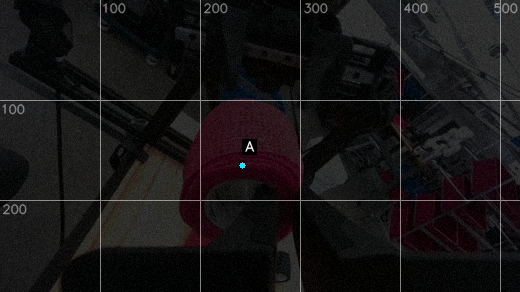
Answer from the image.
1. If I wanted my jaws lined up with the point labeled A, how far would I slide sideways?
left 1.7 cm
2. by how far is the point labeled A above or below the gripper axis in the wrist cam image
up 1.8 cm
